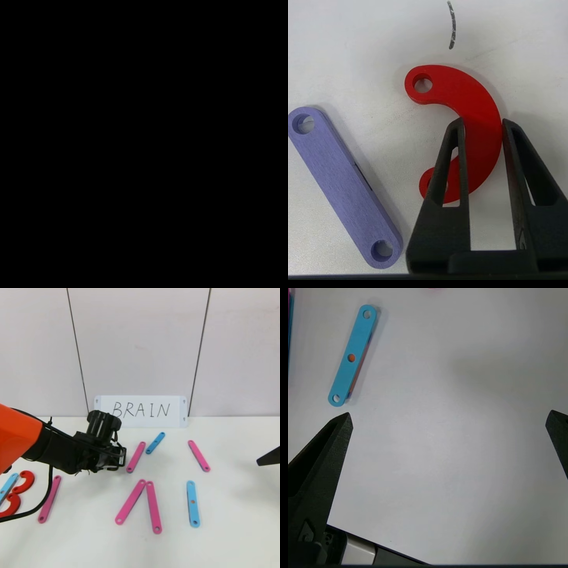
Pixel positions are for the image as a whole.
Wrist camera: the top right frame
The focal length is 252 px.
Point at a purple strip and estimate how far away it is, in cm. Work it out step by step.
Position in the image: (341, 187)
Edges: (297, 108), (393, 264)
Apparent size = sqrt((393 - 297)**2 + (264 - 108)**2) = 183 px
Actual size ~ 8.8 cm
Depth = focal length * actual size / apparent size = 252 * 8.8 / 183 = 12.1 cm
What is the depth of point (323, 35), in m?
0.133
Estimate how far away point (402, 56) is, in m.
0.134
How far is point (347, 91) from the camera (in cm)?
13.1
